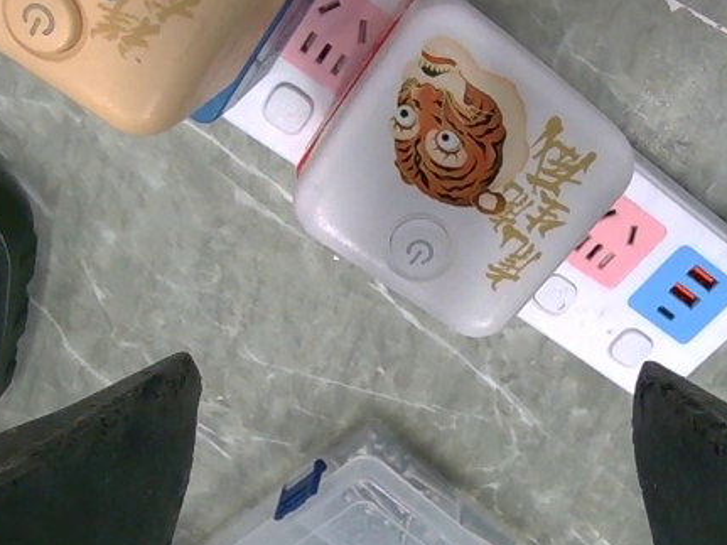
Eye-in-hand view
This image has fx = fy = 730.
The point at (x=53, y=132) to the point at (x=680, y=343), how far? Give it in centimeters.
27.6
What is the distance between the camera and the point at (x=699, y=437)? Give it in centimeters.
10.3
Please compare the point at (x=697, y=247) and the point at (x=569, y=174) and say which is nearer to the camera.
point at (x=569, y=174)
Which has the larger distance to the camera, the point at (x=145, y=78) or the point at (x=53, y=132)?
point at (x=53, y=132)
How far into the scene is the point at (x=420, y=336), counting from the camera? Give it in centimeters.
34.3
What's the straight distance from the point at (x=420, y=336) over to the point at (x=569, y=174)? Give it in centimeters.
20.4
